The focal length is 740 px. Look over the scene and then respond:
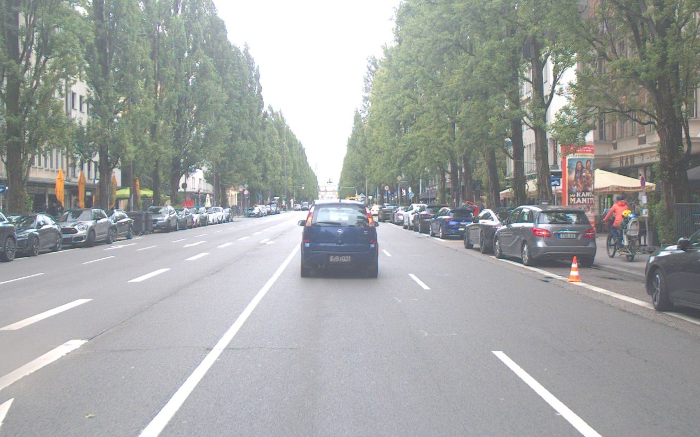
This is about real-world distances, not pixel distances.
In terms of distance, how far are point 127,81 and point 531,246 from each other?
40725 millimetres

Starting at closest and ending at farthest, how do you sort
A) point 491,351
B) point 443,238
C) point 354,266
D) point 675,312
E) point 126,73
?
point 491,351 → point 675,312 → point 354,266 → point 443,238 → point 126,73

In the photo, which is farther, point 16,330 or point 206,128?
point 206,128

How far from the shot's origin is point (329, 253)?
1500 centimetres

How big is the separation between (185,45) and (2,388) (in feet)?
213

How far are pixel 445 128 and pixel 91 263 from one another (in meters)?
38.9

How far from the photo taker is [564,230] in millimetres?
18778

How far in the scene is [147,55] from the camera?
6070 cm

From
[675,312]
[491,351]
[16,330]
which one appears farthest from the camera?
[675,312]

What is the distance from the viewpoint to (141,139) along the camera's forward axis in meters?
54.3

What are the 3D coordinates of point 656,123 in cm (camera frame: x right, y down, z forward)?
(973, -286, 2357)

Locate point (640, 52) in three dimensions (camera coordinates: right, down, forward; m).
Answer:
(9.10, -4.98, 23.25)

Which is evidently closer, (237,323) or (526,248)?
(237,323)

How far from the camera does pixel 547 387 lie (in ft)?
20.9

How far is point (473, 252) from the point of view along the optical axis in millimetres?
25198

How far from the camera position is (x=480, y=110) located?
37.0 meters

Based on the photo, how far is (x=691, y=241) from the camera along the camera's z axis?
1036cm

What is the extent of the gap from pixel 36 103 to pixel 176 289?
28.2 meters

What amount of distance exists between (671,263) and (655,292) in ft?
3.10

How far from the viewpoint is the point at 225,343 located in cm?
825

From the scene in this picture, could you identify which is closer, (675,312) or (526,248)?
(675,312)

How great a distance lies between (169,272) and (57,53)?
23.7 metres

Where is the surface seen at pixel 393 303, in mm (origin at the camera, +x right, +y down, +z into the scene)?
(688, 1274, 11640)
